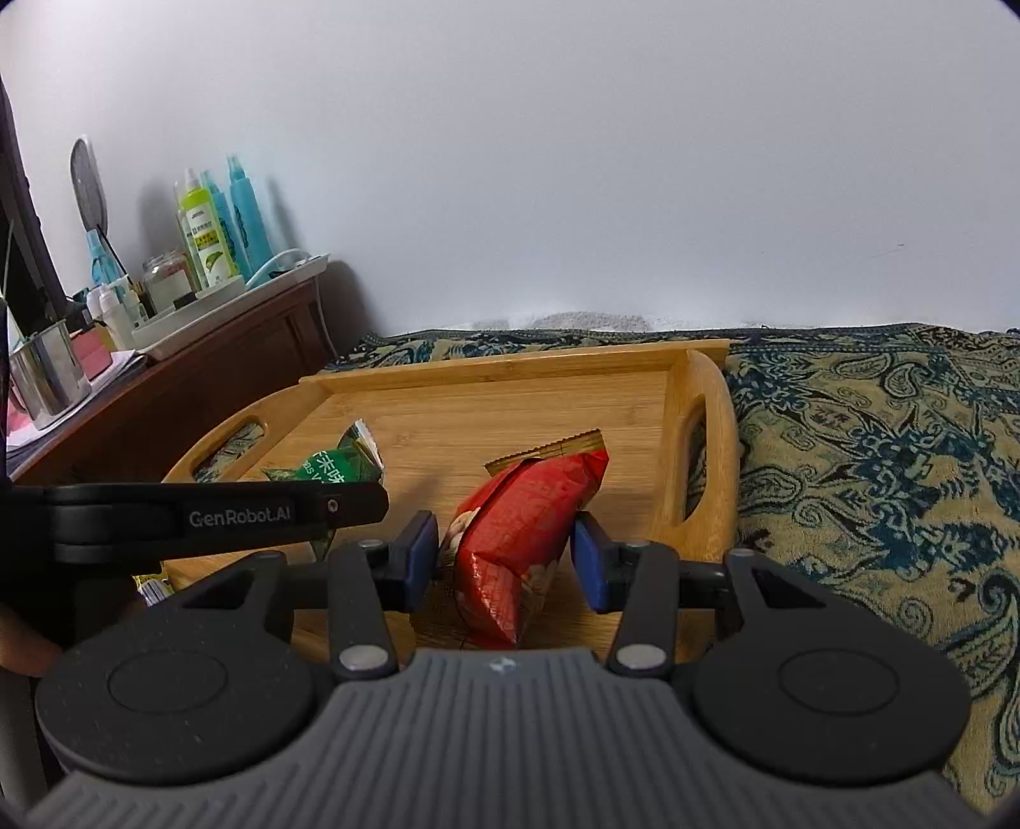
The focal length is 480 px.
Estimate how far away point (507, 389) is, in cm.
33.5
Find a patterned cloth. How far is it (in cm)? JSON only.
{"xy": [880, 476], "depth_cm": 17.5}
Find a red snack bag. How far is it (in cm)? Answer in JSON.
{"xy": [504, 539], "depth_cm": 12.1}
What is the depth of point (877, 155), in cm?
28.4
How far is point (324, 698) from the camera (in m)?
0.049
